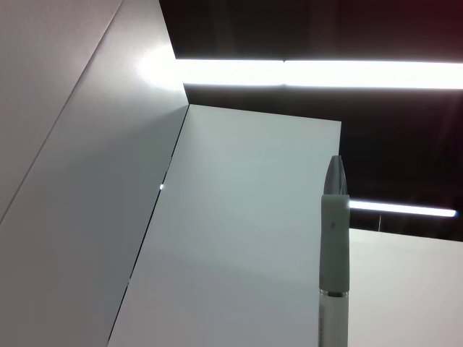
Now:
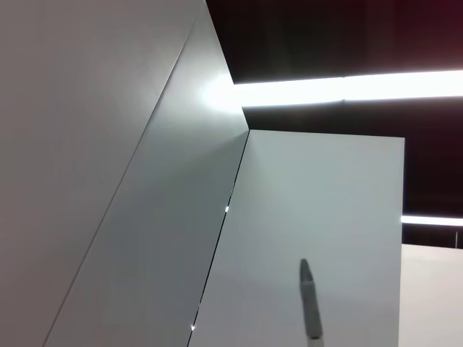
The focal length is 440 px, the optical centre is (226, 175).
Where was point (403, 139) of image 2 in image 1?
[339, 122]
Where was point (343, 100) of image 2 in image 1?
[283, 85]
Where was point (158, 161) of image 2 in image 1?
[87, 129]
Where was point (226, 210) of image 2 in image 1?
[161, 188]
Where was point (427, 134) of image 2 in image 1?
[360, 122]
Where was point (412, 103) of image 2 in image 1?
[349, 91]
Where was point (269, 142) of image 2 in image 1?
[209, 118]
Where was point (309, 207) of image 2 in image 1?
[246, 186]
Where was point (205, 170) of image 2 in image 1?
[139, 142]
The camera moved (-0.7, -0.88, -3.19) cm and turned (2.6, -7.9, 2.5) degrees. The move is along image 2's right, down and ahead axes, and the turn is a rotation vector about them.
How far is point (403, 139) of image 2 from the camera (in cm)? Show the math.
Match in image 1: (339, 122)
Lens distortion: small
Without the rotation = (339, 122) rotated by (-2.6, 7.9, -2.5) degrees = (404, 134)
Shift in y = 134 - 139 = -5 px, too small to triangulate
Depth ≈ 111.9 cm
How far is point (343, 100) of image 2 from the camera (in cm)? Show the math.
Match in image 1: (283, 85)
Lens distortion: small
Without the rotation = (283, 85) rotated by (-2.6, 7.9, -2.5) degrees = (342, 100)
Shift in x = 342 - 343 = -1 px, too small to triangulate
Depth ≈ 321.3 cm
